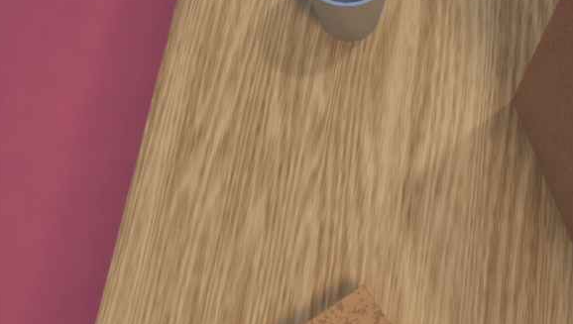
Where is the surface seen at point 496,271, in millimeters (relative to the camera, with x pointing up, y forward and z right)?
(-86, 576, 164)

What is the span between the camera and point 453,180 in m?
0.603

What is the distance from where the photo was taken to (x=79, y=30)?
4.606ft

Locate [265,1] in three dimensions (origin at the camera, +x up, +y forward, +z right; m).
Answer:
(0.146, 0.673, -0.019)

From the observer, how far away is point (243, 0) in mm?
675

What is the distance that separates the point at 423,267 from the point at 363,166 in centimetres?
9.5

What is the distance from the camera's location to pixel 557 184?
1.871 ft

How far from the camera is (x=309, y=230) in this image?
602 millimetres

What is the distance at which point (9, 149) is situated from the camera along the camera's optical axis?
134.1cm

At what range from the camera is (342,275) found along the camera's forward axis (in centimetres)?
58.8

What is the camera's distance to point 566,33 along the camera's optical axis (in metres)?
0.469

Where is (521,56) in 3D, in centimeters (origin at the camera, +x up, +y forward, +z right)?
(9.1, 63.1, 20.3)

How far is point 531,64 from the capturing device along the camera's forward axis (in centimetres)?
54.7
